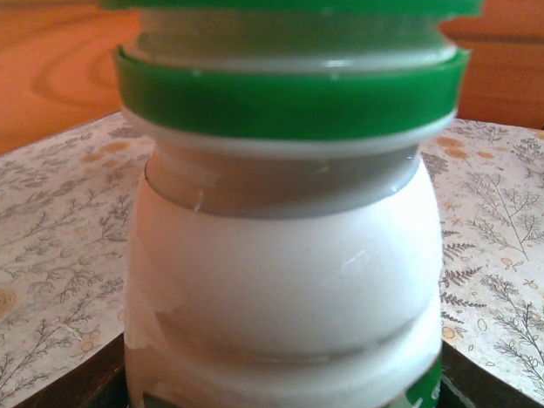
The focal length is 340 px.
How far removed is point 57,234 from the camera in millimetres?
315

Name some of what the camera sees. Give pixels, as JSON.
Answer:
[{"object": "white bottle", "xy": [287, 281]}]

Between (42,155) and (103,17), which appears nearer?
(42,155)

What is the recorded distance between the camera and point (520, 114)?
1.932ft

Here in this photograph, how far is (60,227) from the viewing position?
12.75 inches

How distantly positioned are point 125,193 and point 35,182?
12.0cm

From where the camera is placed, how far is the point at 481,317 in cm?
23.5

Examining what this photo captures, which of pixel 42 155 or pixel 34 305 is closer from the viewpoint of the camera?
pixel 34 305

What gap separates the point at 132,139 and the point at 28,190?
0.168m

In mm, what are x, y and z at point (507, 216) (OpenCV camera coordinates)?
(236, 13, 338)

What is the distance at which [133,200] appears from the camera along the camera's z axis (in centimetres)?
36.3

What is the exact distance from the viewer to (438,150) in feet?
1.563

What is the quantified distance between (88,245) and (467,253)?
0.333 meters

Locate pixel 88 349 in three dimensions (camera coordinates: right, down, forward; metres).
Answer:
(-0.117, 0.093, 0.215)

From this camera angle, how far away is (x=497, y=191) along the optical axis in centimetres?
38.1

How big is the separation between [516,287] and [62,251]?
1.225 ft

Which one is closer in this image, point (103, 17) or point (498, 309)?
point (498, 309)

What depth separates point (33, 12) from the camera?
50.5 centimetres
